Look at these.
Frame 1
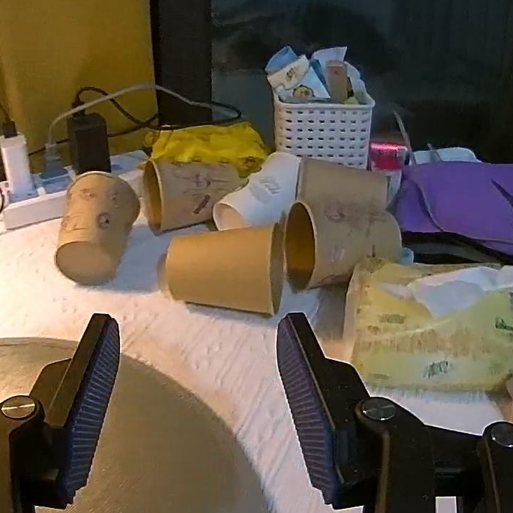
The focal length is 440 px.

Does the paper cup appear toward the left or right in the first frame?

left

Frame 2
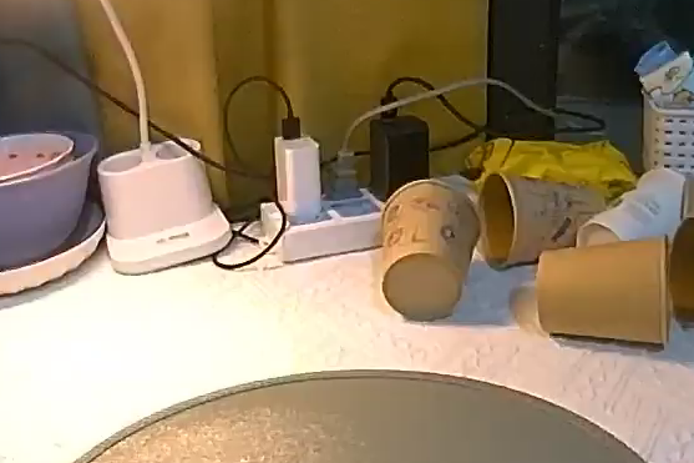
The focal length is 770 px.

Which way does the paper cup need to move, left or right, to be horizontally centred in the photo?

left

